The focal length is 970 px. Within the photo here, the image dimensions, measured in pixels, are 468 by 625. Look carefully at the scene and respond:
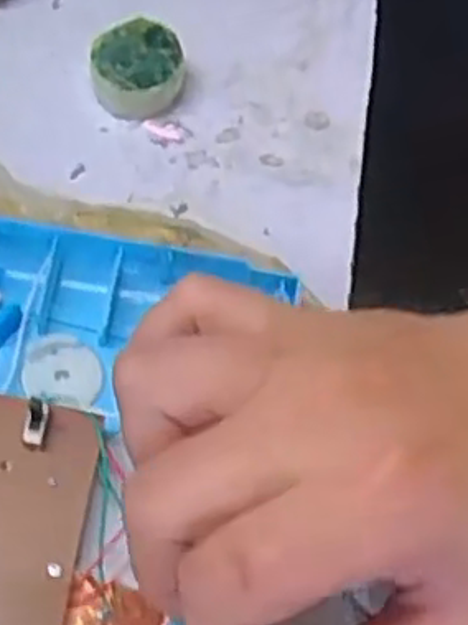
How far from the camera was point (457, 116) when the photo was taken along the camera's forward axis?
1066 mm

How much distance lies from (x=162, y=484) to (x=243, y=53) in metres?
0.214

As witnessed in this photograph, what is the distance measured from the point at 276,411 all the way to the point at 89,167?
6.44 inches

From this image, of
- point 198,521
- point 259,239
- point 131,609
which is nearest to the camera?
point 198,521

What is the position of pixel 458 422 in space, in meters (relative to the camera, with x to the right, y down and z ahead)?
(0.047, 0.024, 0.211)

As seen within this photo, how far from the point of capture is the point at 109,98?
36.2 cm

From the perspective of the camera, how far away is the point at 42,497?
0.249m

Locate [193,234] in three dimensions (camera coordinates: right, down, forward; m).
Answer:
(-0.012, -0.022, 0.293)

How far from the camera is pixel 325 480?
20.3 centimetres

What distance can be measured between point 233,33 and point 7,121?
9.3 centimetres

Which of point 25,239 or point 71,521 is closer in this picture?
point 71,521

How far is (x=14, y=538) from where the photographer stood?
0.244 metres

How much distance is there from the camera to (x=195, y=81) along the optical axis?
1.225 ft

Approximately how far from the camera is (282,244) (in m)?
0.347

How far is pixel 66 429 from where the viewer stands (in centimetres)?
25.7

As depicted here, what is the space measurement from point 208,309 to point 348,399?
50mm

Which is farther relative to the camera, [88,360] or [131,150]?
[131,150]

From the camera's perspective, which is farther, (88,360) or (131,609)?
(88,360)

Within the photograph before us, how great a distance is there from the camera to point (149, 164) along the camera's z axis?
0.355 m

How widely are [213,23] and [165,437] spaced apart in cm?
21.3

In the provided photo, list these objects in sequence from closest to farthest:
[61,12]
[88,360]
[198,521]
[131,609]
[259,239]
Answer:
1. [198,521]
2. [131,609]
3. [88,360]
4. [259,239]
5. [61,12]

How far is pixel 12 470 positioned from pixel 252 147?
6.48 inches

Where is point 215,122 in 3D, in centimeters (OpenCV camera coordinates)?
(-0.8, -6.8, 36.7)
